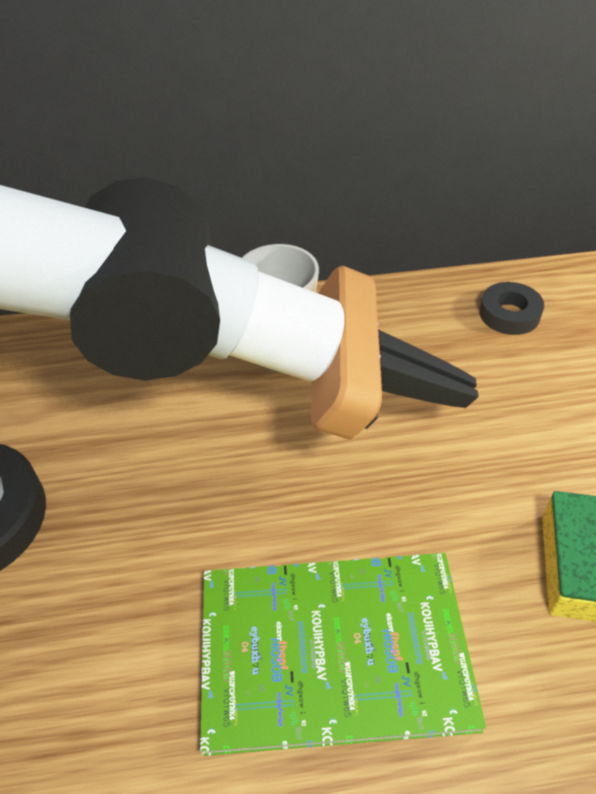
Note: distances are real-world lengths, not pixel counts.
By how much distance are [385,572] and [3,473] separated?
13.22 inches

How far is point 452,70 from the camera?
2.851ft

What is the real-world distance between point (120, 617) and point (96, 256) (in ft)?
0.943

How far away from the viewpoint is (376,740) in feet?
1.582

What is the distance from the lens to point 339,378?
1.603ft

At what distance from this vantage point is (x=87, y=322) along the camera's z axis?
442mm

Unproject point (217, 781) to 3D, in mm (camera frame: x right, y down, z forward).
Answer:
(-55, 261, 469)

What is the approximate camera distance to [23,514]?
57.1cm

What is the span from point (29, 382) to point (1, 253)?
1.124ft

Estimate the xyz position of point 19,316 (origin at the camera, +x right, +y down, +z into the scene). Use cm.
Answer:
(-31.4, -9.1, 78.1)

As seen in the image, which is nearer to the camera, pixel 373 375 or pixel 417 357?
pixel 373 375

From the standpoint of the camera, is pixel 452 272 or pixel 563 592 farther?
pixel 452 272

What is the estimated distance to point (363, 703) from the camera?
1.601 feet

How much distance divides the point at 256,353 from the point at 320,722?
0.861 feet

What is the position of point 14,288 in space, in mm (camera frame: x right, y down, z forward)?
(-169, -65, 412)

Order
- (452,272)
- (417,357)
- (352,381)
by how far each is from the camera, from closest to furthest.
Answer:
1. (352,381)
2. (417,357)
3. (452,272)

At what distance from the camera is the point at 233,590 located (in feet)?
1.791

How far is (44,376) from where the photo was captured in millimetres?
720

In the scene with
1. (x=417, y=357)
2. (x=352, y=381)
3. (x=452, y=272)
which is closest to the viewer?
(x=352, y=381)

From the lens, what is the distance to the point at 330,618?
0.529 metres

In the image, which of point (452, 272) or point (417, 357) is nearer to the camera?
point (417, 357)

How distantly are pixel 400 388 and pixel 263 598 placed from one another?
0.646 ft

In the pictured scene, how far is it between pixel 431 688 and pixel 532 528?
171mm
